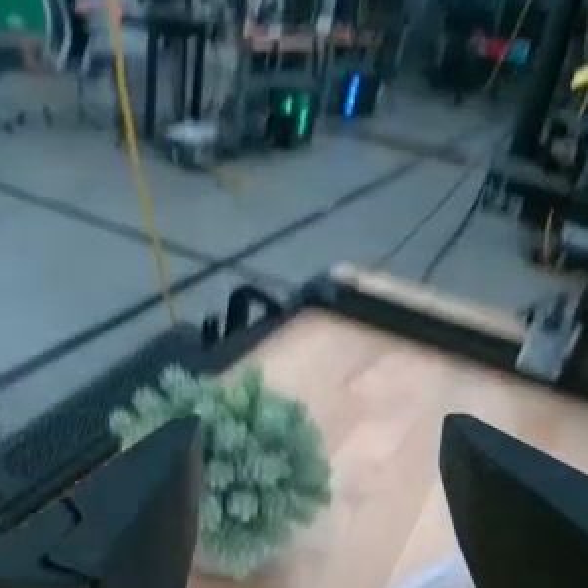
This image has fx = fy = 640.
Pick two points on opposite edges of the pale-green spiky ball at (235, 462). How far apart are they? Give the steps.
Actual span ≈ 14.3 cm
Endpoints: (174, 367), (286, 541)
Apparent span = √((286 - 174)² + (541 - 367)²) = 207 px
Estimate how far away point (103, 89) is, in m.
5.040
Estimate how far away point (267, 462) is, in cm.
40.0
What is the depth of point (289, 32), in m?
4.939
